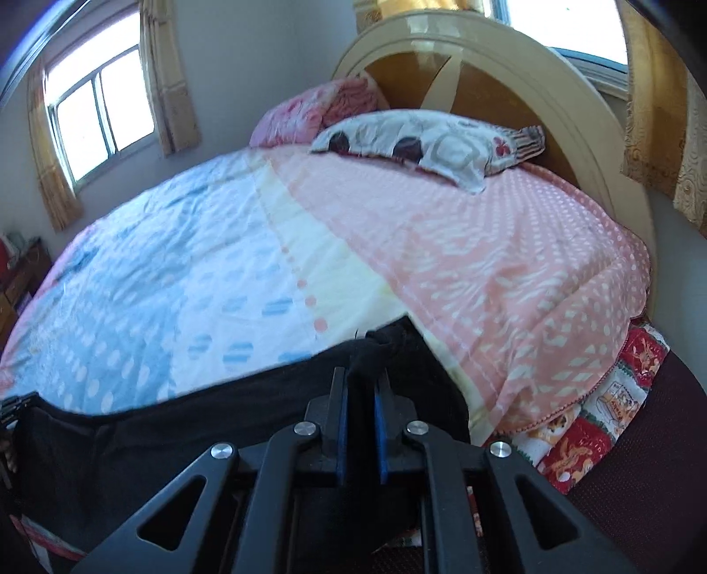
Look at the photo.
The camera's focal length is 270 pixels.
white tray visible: No.
